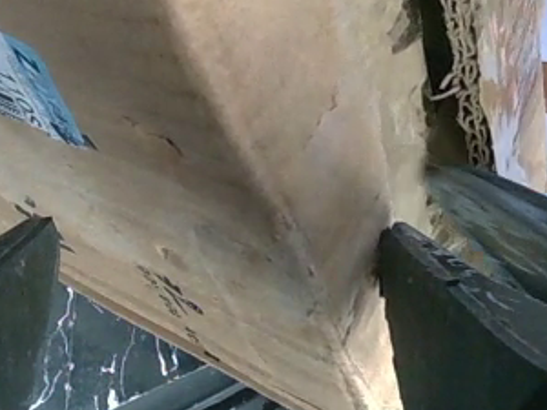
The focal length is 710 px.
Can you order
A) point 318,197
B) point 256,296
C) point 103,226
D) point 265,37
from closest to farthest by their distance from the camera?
point 265,37, point 318,197, point 256,296, point 103,226

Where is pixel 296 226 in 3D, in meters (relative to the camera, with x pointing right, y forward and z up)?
(0.004, 0.119, -0.003)

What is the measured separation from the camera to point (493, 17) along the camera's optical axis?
145mm

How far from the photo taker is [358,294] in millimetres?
143

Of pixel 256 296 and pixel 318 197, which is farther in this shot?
pixel 256 296

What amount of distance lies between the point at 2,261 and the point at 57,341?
271mm

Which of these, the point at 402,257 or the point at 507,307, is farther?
the point at 402,257

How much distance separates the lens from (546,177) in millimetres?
216

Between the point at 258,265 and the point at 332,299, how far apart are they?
1.5cm

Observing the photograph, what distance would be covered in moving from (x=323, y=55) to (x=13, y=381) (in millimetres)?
75

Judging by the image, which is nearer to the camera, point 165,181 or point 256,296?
point 165,181

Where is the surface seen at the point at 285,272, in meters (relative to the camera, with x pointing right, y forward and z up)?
(0.002, 0.129, -0.012)

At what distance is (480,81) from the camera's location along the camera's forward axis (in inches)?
5.57

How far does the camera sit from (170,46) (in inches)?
3.58

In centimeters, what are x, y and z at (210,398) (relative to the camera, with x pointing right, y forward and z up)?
(-4.4, 50.0, -13.2)

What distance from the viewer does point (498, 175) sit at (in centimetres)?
15.1

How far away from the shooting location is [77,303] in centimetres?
37.4

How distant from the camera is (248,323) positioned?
16.5 cm

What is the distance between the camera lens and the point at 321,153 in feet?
0.39

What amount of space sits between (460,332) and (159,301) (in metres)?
0.11

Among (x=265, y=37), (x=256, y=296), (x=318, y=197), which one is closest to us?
(x=265, y=37)
